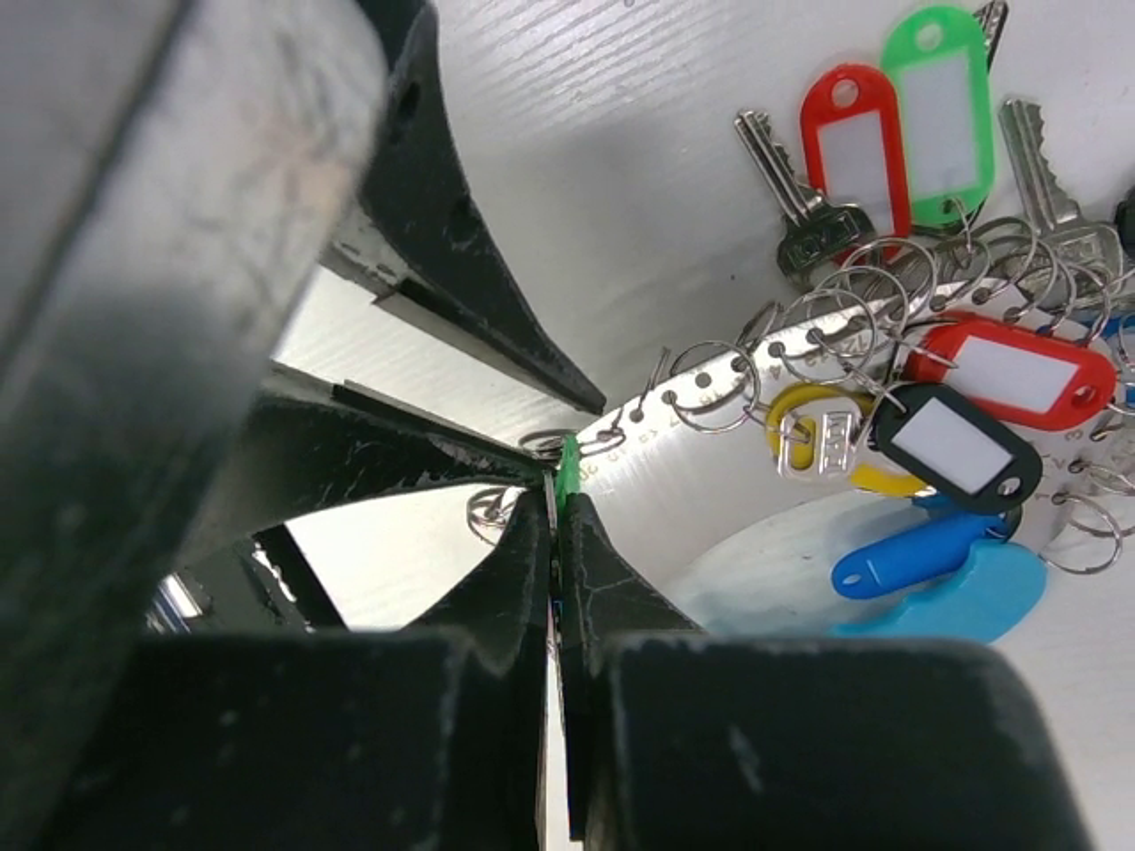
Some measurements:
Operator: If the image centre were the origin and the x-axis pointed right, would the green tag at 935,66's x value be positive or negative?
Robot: positive
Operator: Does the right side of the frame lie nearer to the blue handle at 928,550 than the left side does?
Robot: yes
